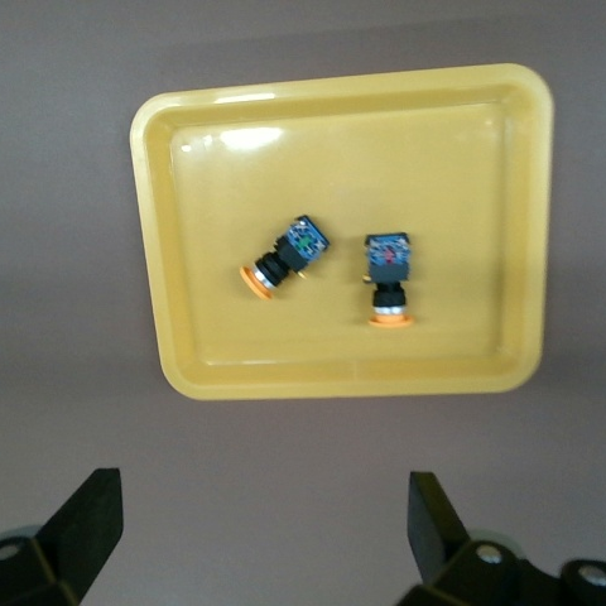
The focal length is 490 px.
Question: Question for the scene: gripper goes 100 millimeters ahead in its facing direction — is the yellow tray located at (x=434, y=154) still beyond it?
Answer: Yes

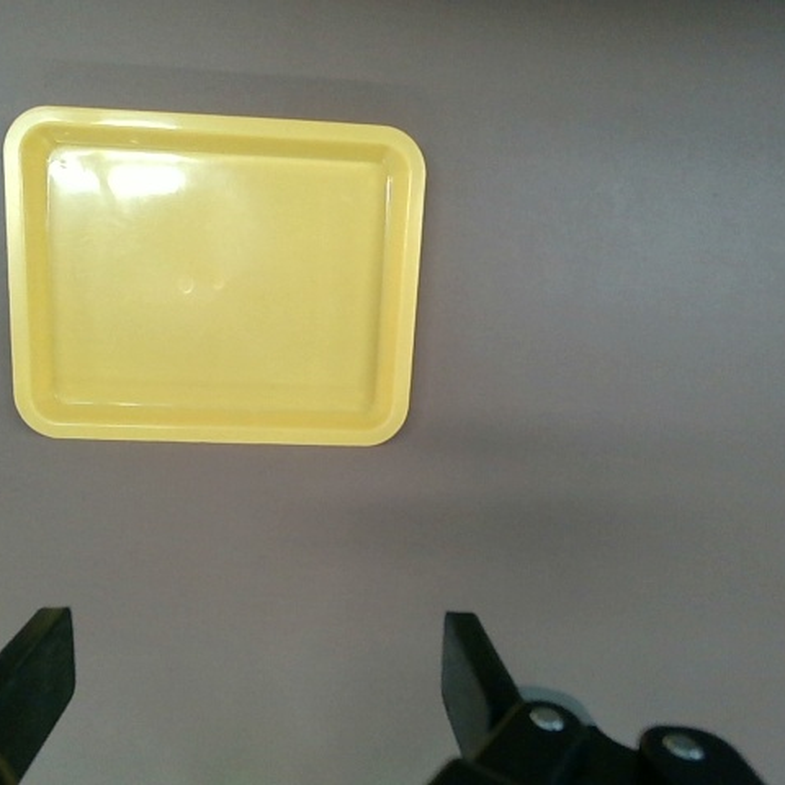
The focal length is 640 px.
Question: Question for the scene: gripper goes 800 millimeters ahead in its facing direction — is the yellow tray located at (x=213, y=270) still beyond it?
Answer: No

